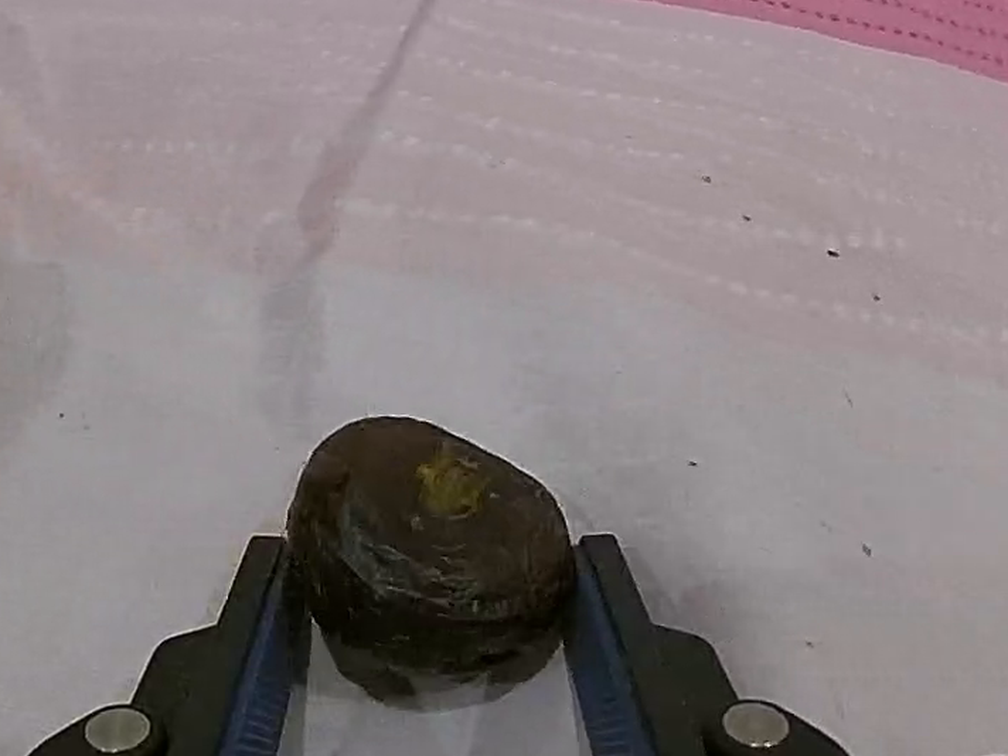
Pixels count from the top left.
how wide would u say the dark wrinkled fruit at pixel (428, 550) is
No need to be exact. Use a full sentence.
The breadth of the dark wrinkled fruit at pixel (428, 550) is about 4 centimeters.
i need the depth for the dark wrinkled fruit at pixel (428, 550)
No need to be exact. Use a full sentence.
From the viewpoint of this photo, the dark wrinkled fruit at pixel (428, 550) is 10 centimeters away.
